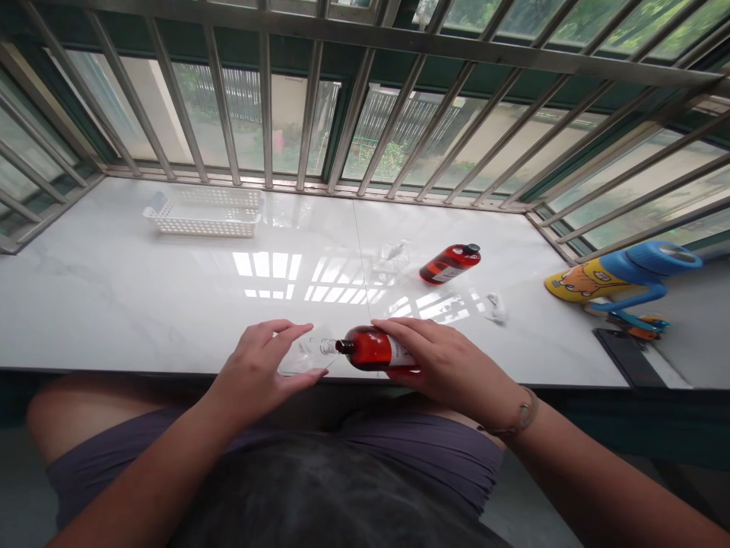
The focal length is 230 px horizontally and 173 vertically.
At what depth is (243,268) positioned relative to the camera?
117.8 centimetres

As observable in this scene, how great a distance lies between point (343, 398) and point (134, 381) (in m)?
0.828

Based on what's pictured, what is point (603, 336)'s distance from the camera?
689 mm

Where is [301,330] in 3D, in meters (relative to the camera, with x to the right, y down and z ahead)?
(-0.081, 0.093, 0.287)

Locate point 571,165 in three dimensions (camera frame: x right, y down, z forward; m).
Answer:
(0.590, -0.428, 0.865)

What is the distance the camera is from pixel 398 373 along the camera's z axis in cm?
32.8

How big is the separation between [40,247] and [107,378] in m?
0.414

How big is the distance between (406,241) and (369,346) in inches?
12.81

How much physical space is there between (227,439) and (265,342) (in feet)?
0.406

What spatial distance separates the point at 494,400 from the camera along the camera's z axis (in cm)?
27.2

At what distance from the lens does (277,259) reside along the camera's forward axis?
1118mm

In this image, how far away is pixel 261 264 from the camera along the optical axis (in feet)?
3.800

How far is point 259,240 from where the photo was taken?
91.6cm

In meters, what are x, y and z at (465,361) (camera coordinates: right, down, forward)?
(0.100, 0.122, 0.286)

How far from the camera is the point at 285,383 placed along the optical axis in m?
0.261

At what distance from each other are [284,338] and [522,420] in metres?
0.248

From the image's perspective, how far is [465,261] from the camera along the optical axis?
568 millimetres
